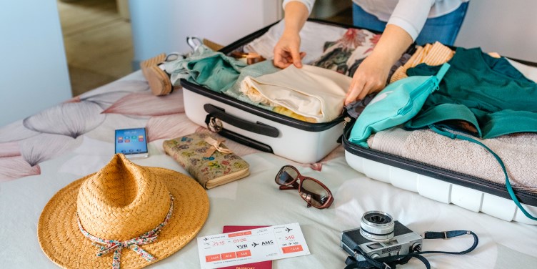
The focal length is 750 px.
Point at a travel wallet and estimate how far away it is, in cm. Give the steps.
Position in the image: (206, 159)
Endpoints: (164, 141), (247, 175)
Apparent size = √((247 - 164)² + (175 - 141)²) = 90 px
Real size ≈ 18.7 cm
Distance = focal length × real size / apparent size = 750 × 18.7 / 90 = 155.8 cm
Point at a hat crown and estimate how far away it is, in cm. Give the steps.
Position in the image: (122, 201)
Endpoints: (76, 210), (168, 191)
Apparent size = √((168 - 76)² + (210 - 191)²) = 94 px
Real size ≈ 16.6 cm
Distance = focal length × real size / apparent size = 750 × 16.6 / 94 = 132.4 cm
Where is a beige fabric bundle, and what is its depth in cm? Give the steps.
Position in the image: (300, 91)
Endpoints: (241, 86), (345, 94)
Apparent size = √((345 - 241)² + (94 - 86)²) = 104 px
Real size ≈ 22.6 cm
Distance = focal length × real size / apparent size = 750 × 22.6 / 104 = 163.0 cm
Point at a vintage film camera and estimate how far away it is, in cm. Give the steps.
Position in the image: (380, 237)
Endpoints: (341, 237), (422, 239)
Apparent size = √((422 - 341)² + (239 - 237)²) = 81 px
Real size ≈ 14.2 cm
Distance = focal length × real size / apparent size = 750 × 14.2 / 81 = 131.5 cm
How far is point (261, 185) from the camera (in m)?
1.518
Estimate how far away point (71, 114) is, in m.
1.789
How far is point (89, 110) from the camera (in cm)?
181.0
